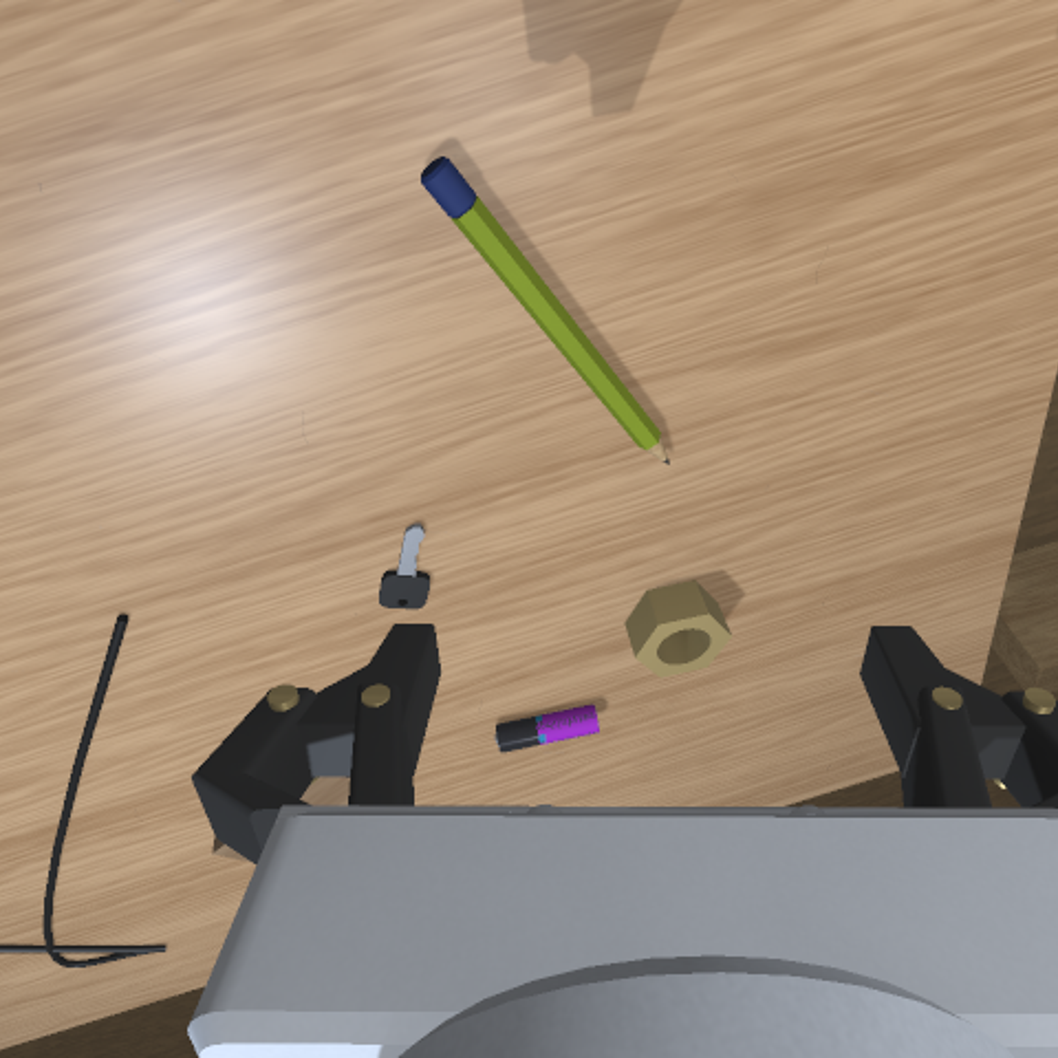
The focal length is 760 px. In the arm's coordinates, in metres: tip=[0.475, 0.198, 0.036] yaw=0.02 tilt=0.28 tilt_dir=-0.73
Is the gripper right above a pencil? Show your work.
Pencil: at (538, 300)
Going straight down, the gripper lands at: (550, 335)
Gap right in the picture ~ -0.003 m
Gap up in the picture ~ 0.013 m
Picture right, in the arm's axes = (cos(yaw), sin(yaw)) = (cos(0.02), sin(0.02)) = (1.000, 0.020)
Picture up, in the arm's axes = (-sin(yaw), cos(yaw)) = (-0.020, 1.000)
Move = gap right * picture right + gap up * picture up = -0.003 * (1.000, 0.020) + 0.013 * (-0.020, 1.000) = (-0.003, 0.013) m
Goal = tip + move = (0.475, 0.198) + (-0.003, 0.013) = (0.472, 0.211) m
Length of the move = sqrt((-0.003)**2 + 0.013**2) = 0.013 m
Lined up (within 0.02 m)? 0.013 < 0.02, so yes
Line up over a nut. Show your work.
Nut: at (671, 616)
Going straight down, the gripper lands at: (550, 335)
Gap right in the picture ~ 0.044 m
Gap up in the picture ~ -0.131 m
Picture right, in the arm's axes = (cos(yaw), sin(yaw)) = (cos(0.02), sin(0.02)) = (1.000, 0.020)
Picture up, in the arm's axes = (-sin(yaw), cos(yaw)) = (-0.020, 1.000)
Move = gap right * picture right + gap up * picture up = 0.044 * (1.000, 0.020) + (-0.131) * (-0.020, 1.000) = (0.047, -0.130) m
Goal = tip + move = (0.475, 0.198) + (0.047, -0.130) = (0.522, 0.068) m
Length of the move = sqrt(0.047**2 + (-0.130)**2) = 0.138 m
Lined up already (within 0.02 m)? 0.138 >= 0.02, so no
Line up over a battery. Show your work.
Battery: at (547, 728)
Going straight down, the gripper lands at: (550, 335)
Gap right in the picture ~ -0.011 m
Gap up in the picture ~ -0.210 m
Picture right, in the arm's axes = (cos(yaw), sin(yaw)) = (cos(0.02), sin(0.02)) = (1.000, 0.020)
Picture up, in the arm's axes = (-sin(yaw), cos(yaw)) = (-0.020, 1.000)
Move = gap right * picture right + gap up * picture up = -0.011 * (1.000, 0.020) + (-0.210) * (-0.020, 1.000) = (-0.007, -0.210) m
Goal = tip + move = (0.475, 0.198) + (-0.007, -0.210) = (0.468, -0.012) m
Length of the move = sqrt((-0.007)**2 + (-0.210)**2) = 0.210 m
Lined up already (within 0.02 m)? 0.210 >= 0.02, so no
